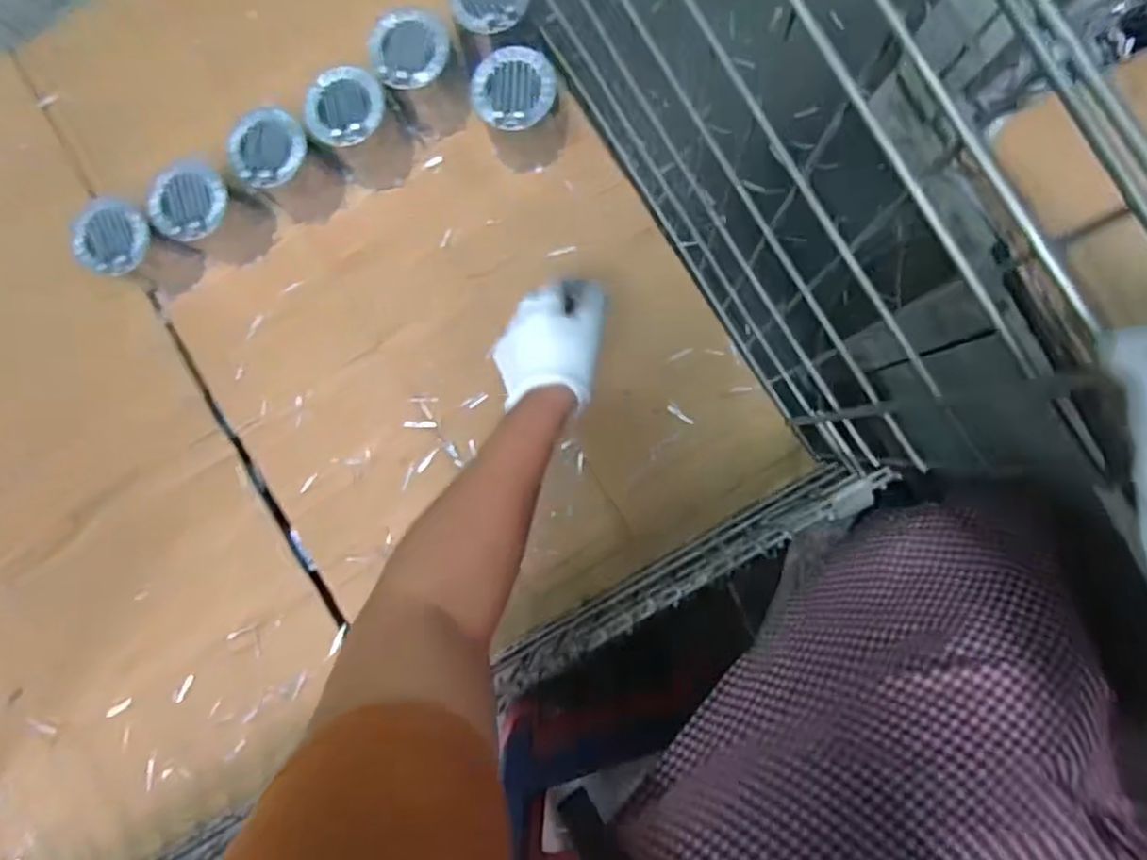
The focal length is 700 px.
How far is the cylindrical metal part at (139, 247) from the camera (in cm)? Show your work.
Edges: (70, 228), (205, 265)
Actual span: about 16.2 cm
Span in pixels = sqrt((205 - 70)^2 + (265 - 228)^2) = 140 px
Distance from the camera = focal length * actual span / span in pixels = 700 * 16.2 / 140 = 81.0 cm
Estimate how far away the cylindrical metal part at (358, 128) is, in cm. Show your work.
Edges: (315, 78), (408, 173)
Actual span: about 15.3 cm
Span in pixels = sqrt((408 - 315)^2 + (173 - 78)^2) = 133 px
Distance from the camera = focal length * actual span / span in pixels = 700 * 15.3 / 133 = 80.5 cm
